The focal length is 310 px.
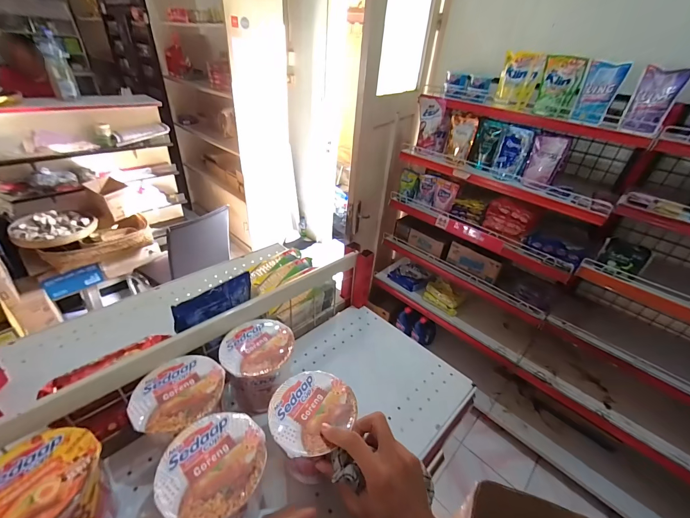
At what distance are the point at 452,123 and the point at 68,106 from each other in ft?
6.79

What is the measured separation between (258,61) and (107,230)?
1.39 meters

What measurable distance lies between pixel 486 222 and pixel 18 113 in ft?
8.01

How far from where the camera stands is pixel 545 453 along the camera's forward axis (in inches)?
56.37

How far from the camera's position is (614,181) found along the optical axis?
123.9 cm

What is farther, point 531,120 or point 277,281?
point 531,120

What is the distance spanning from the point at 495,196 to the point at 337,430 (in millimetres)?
1214

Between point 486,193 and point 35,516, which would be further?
point 486,193

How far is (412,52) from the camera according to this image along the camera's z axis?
1.55m

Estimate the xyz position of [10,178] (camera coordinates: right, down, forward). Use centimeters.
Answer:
(-183.5, -43.8, 171.1)

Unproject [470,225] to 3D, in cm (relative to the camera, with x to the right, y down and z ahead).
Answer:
(56.3, -14.9, 139.7)

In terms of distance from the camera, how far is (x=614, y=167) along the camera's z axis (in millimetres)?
1216

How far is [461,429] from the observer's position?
159.3 centimetres

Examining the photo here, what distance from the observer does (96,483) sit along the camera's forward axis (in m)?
0.33

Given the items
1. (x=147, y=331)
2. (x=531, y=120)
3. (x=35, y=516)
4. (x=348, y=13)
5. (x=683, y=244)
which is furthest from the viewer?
(x=348, y=13)

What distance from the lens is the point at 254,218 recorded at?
2492 millimetres

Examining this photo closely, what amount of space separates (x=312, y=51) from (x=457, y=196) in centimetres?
147.4

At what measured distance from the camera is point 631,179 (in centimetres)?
115.6

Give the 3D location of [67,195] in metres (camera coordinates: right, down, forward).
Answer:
(-1.720, -0.390, 1.930)

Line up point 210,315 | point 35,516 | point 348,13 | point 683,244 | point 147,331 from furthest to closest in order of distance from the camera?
1. point 348,13
2. point 683,244
3. point 147,331
4. point 210,315
5. point 35,516

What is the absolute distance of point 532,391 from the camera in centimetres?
160.0

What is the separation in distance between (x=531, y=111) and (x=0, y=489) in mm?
1563

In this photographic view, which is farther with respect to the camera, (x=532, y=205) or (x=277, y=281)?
(x=532, y=205)
